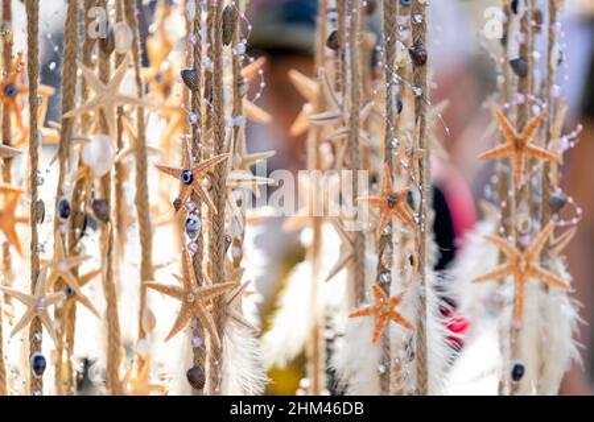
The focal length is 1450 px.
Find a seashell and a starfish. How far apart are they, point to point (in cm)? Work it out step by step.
Seashell: pixel (99, 154), depth: about 74.0 cm
Starfish: pixel (193, 300), depth: about 68.6 cm
Difference across the image: about 8.8 cm
Depth difference = 74.0 - 68.6 = 5.4 cm
Distance = sqrt(difference across the image^2 + depth difference^2) = sqrt(8.8^2 + 5.4^2) = 10.3 cm
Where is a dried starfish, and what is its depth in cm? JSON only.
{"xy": [523, 268], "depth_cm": 77.0}
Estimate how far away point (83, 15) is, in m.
0.732
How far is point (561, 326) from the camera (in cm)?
78.9
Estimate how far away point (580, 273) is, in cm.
93.0
